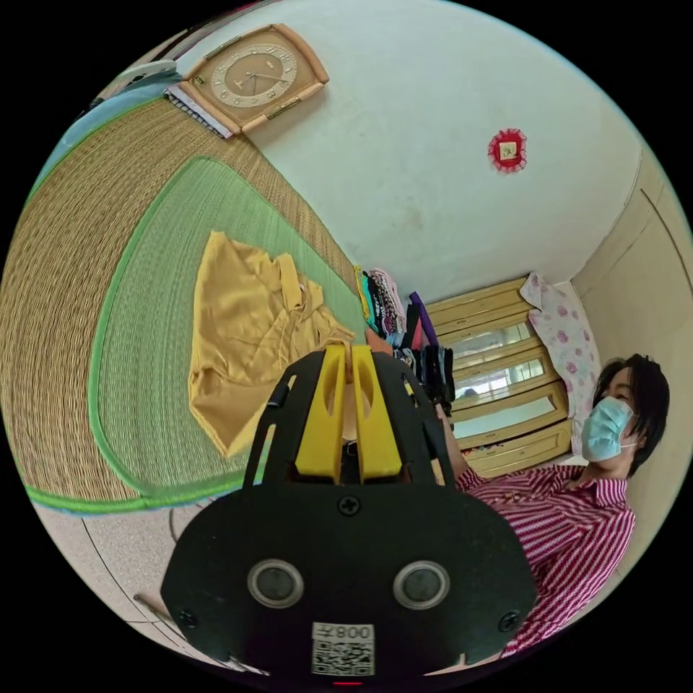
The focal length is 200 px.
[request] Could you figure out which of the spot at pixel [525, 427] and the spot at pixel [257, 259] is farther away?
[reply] spot at pixel [525, 427]
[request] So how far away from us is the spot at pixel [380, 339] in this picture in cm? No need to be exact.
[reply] 108
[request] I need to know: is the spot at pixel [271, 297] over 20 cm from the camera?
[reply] yes
